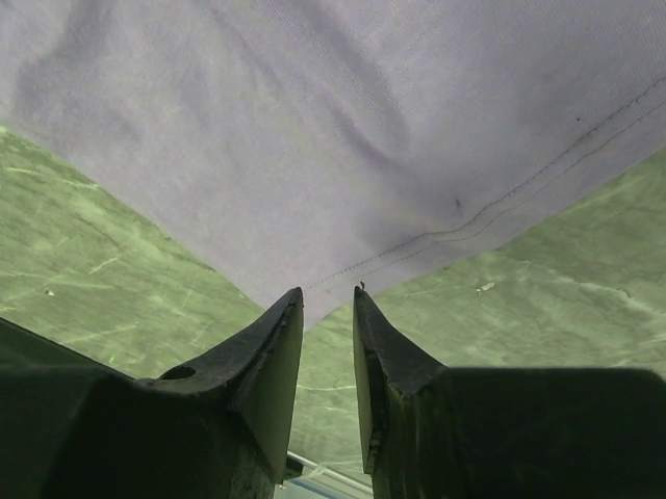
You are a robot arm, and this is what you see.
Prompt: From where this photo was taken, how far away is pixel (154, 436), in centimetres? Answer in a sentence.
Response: The z-distance from the camera to pixel (154, 436) is 4.4 centimeters.

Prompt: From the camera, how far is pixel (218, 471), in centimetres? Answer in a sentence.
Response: Seen from the camera, pixel (218, 471) lies at a depth of 6.3 centimeters.

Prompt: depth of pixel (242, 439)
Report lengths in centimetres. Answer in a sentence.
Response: Seen from the camera, pixel (242, 439) lies at a depth of 6.8 centimeters.

